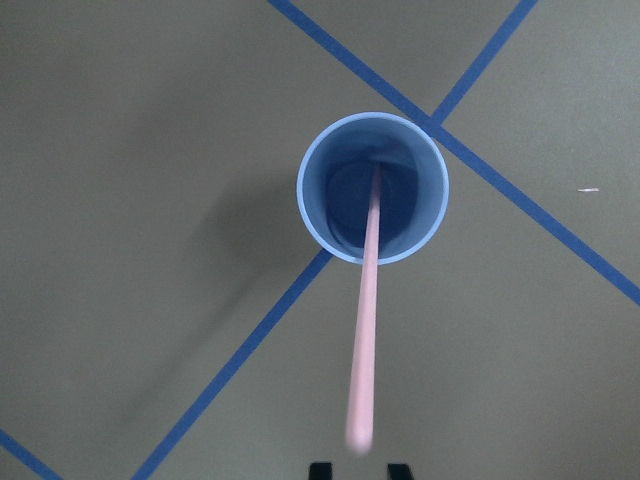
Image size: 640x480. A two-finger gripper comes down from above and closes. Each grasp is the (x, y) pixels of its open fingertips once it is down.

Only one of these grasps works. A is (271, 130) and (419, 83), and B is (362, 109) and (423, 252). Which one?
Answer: B

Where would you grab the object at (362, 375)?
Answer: [[297, 234], [452, 191]]

